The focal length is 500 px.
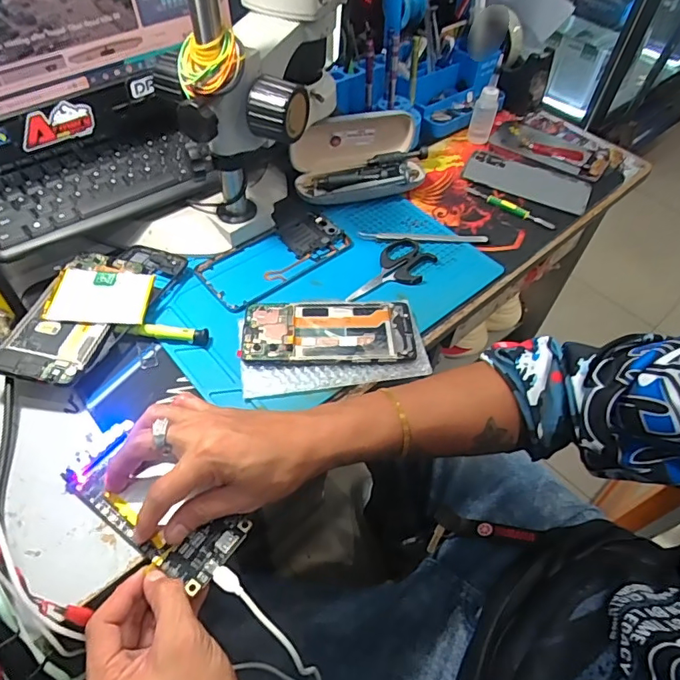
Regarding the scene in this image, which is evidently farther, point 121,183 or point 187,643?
point 121,183

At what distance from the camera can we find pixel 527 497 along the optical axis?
54.8 cm

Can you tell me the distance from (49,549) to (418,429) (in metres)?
0.284

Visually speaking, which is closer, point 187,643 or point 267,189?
point 187,643

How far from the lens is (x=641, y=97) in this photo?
70.37 inches

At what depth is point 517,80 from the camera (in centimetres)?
74.6

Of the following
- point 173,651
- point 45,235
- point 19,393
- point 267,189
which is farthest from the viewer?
point 267,189

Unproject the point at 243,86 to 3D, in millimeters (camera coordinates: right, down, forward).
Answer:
(-84, -221, 434)

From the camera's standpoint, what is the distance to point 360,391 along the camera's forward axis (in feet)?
1.477

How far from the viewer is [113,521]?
36.8 centimetres

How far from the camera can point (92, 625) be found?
31.6 cm

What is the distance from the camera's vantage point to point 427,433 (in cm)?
39.4

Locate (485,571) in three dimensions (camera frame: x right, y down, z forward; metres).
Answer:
(0.145, 0.230, 0.496)

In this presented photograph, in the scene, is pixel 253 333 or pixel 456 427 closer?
pixel 456 427

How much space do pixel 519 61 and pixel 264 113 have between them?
0.529 m

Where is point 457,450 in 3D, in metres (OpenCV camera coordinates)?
(0.096, 0.091, 0.411)

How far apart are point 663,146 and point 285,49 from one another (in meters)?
2.142

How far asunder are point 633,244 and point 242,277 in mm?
1692

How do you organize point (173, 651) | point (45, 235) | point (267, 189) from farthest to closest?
point (267, 189) → point (45, 235) → point (173, 651)

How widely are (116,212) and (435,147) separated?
0.426 m

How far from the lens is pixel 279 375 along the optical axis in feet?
1.470

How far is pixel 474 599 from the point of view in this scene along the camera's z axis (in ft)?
1.568

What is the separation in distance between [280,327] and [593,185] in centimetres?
46.5
